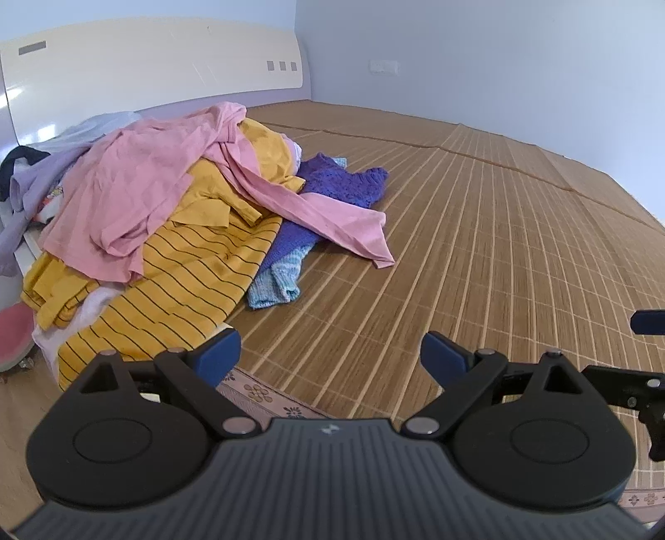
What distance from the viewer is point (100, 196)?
0.28 m

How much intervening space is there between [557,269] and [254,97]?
1.51 m

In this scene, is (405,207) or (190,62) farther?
(190,62)

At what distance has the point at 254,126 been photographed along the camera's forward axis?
40.2 cm

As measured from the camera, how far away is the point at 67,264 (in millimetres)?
243

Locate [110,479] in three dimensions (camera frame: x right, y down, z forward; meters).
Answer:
(-0.042, 0.040, 0.037)

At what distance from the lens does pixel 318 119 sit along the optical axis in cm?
119.3

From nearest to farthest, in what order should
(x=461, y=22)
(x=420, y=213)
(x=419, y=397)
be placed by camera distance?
(x=419, y=397)
(x=420, y=213)
(x=461, y=22)

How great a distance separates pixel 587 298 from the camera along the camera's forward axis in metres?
0.31

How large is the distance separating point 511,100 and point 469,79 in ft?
0.85

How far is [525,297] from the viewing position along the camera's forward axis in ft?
1.05

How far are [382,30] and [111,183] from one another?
170.5cm

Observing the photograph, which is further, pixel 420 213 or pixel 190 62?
pixel 190 62

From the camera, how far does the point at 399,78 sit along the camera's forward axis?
149.9 centimetres

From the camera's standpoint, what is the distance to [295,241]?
0.36 meters

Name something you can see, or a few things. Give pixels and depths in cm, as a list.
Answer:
- yellow striped garment (182,283): 27.2 cm
- pink shirt (166,183): 31.4 cm
- bamboo mat (478,233): 44.0 cm
- purple knit sweater (345,183): 48.1 cm

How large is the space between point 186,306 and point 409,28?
1784 millimetres

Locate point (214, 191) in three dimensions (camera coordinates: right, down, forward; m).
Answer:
(-0.144, -0.090, 0.353)
